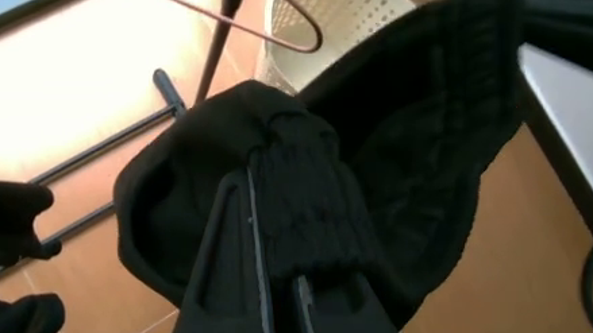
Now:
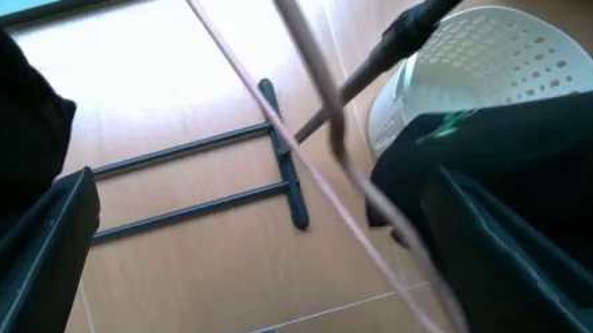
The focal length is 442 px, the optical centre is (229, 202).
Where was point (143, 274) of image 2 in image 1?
[95, 267]
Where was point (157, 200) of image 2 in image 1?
[89, 198]
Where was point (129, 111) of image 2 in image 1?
[41, 125]
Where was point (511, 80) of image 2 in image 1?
[354, 24]
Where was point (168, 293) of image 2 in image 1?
[122, 278]
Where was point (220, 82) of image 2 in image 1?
[119, 81]
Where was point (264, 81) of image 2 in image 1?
[157, 71]
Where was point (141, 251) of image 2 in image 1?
[87, 248]
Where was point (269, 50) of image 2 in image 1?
[154, 44]
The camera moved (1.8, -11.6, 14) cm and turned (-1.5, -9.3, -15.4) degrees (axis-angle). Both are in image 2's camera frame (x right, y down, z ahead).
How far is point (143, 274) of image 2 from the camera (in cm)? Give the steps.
Match in image 1: (95, 267)
Lens distortion: small
Corrected for the turn = (95, 267) rotated by (1.5, 9.3, 15.4) degrees = (159, 226)
Parallax in y = 226 − 274 = -48 px
Pixels from centre = 226 − 202 = 24 px
Depth = (focal length × move down − pixels from centre × move ahead) ÷ parallax = (442 × (-11.6) − 24 × 14) ÷ (-48) = (-5127.2 − 336) ÷ (-48) = -5463.2 ÷ (-48) = 113.8 cm
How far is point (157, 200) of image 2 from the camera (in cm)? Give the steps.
Match in image 1: (89, 198)
Lens distortion: small
Corrected for the turn = (89, 198) rotated by (1.5, 9.3, 15.4) degrees = (171, 160)
Parallax in y = 160 − 200 = -40 px
Pixels from centre = 160 − 202 = -42 px
Depth = (focal length × move down − pixels from centre × move ahead) ÷ parallax = (442 × (-11.6) − (-42) × 14) ÷ (-40) = (-5127.2 − (-588)) ÷ (-40) = -4539.2 ÷ (-40) = 113.5 cm
